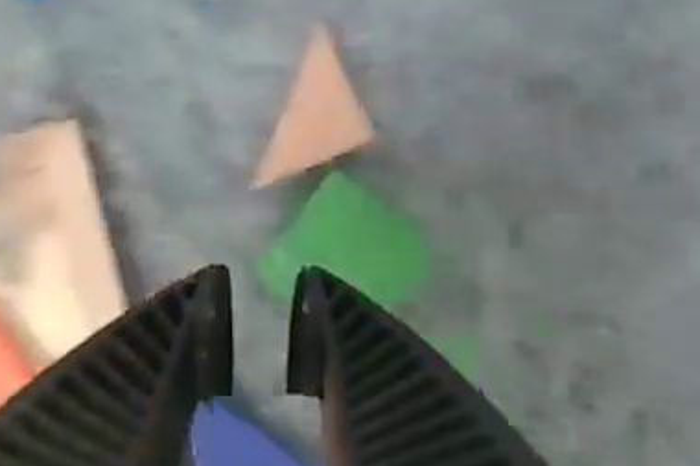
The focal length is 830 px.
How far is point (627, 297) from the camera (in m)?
0.24
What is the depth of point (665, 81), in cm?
24.8
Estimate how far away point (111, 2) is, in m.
0.23
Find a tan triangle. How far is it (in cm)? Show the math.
Location: (314, 113)
Endpoints: (285, 104), (374, 139)
Apparent span = √((374 − 285)² + (139 − 104)²) = 96 px
True span ≈ 2.6 cm
Distance = focal length × true span / apparent span = 830 × 2.6 / 96 = 22.5 cm
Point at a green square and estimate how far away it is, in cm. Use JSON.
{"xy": [350, 240], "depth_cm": 22.1}
